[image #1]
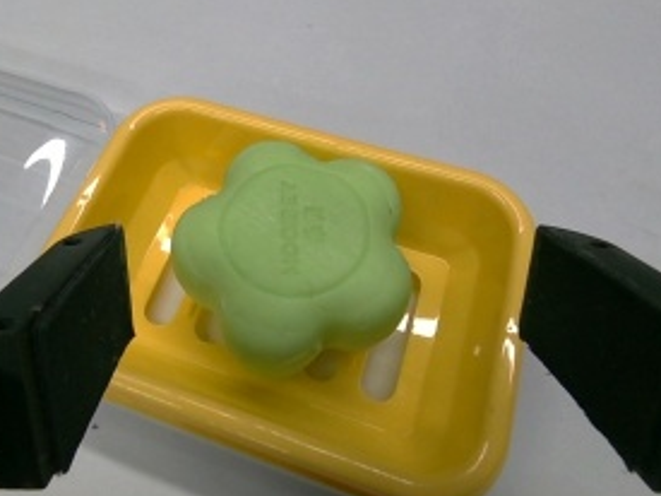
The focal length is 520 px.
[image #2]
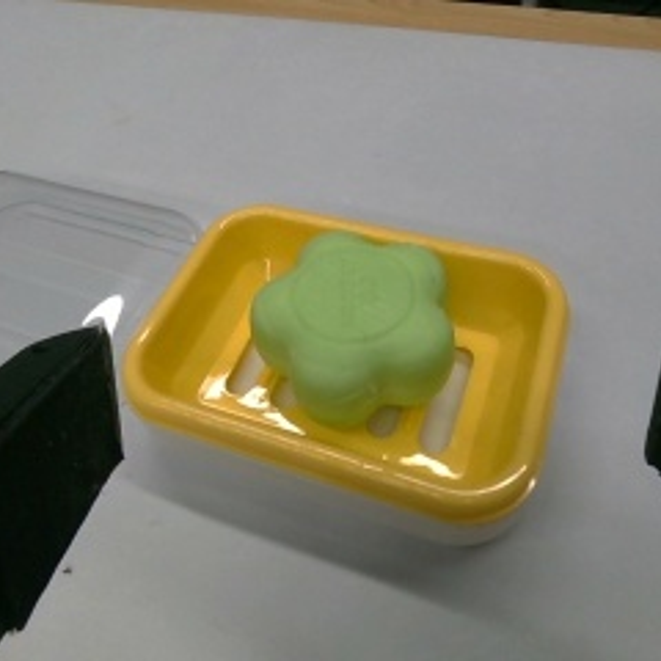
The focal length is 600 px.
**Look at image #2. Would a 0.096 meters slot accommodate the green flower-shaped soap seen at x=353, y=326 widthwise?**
Yes

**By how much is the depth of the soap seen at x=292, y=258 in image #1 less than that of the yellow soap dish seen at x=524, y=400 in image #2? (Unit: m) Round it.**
0.04

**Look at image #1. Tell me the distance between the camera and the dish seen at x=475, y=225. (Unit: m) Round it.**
0.16

